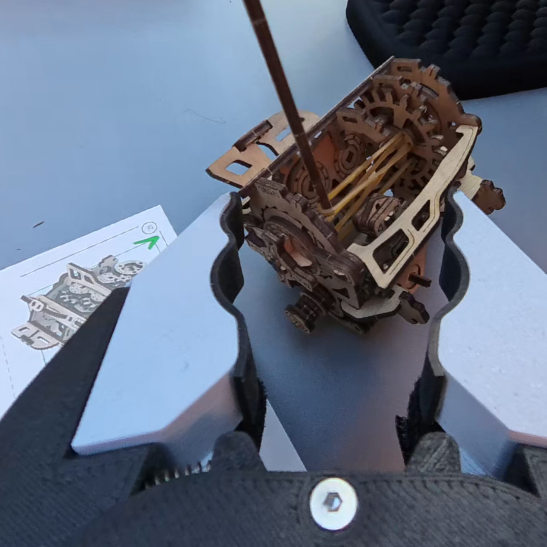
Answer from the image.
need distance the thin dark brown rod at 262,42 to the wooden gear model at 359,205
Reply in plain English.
The direct distance between the thin dark brown rod at 262,42 and the wooden gear model at 359,205 works out to 6.6 cm.
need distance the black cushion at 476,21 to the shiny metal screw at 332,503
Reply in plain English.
The direct distance between the black cushion at 476,21 and the shiny metal screw at 332,503 works out to 29.4 cm.
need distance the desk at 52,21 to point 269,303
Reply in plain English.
The direct distance between the desk at 52,21 and point 269,303 works out to 22.4 cm.
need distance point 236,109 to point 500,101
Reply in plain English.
The direct distance between point 236,109 and point 500,101 works out to 16.7 cm.
